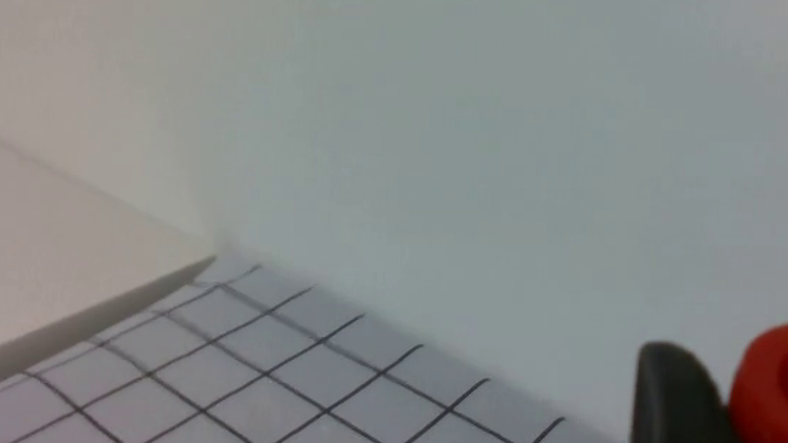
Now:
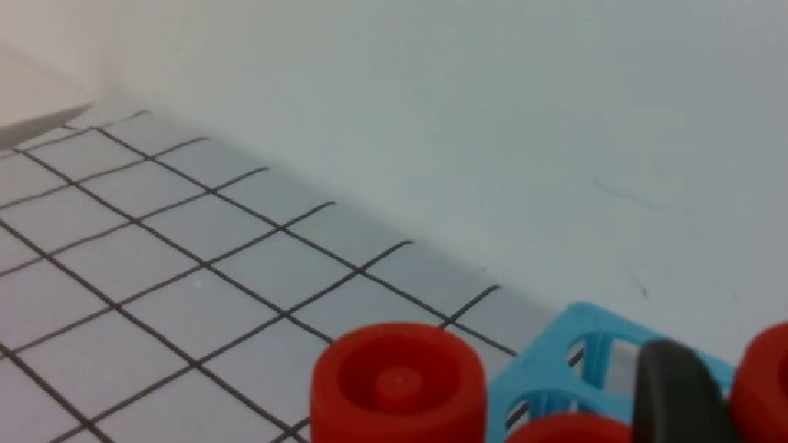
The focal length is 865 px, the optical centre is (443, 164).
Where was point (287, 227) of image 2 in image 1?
[387, 371]
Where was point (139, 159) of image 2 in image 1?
[260, 314]
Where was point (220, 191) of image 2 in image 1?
[329, 340]
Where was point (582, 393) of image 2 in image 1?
out of view
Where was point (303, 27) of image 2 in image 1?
[390, 206]
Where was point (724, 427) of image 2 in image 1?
on the gripper
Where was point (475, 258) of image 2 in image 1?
[543, 394]
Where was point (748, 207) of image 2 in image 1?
hidden
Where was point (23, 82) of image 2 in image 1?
[150, 240]
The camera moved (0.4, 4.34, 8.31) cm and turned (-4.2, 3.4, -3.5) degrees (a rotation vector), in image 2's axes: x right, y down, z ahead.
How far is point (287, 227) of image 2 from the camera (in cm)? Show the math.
In image 1: (387, 371)
Lens distortion: small
Without the rotation = (387, 371) rotated by (4.2, -3.4, 3.5) degrees = (326, 301)
Parallax in y = 301 - 227 = 74 px
Pixels from centre = 301 - 164 = 137 px
Depth = (focal length * move down - pixels from centre * move ahead) / parallax = (865 * 4.34 - 137 * 8.31) / 74 = (3754.1 - 1138.47) / 74 = 2615.63 / 74 = 35.3 cm
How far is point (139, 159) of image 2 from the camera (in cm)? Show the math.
In image 1: (260, 314)
Lens distortion: small
Without the rotation = (260, 314) rotated by (4.2, -3.4, 3.5) degrees = (201, 238)
Parallax in y = 238 - 159 = 79 px
Pixels from centre = 238 - 164 = 74 px
Depth = (focal length * move down - pixels from centre * move ahead) / parallax = (865 * 4.34 - 74 * 8.31) / 79 = (3754.1 - 614.94) / 79 = 3139.16 / 79 = 39.7 cm
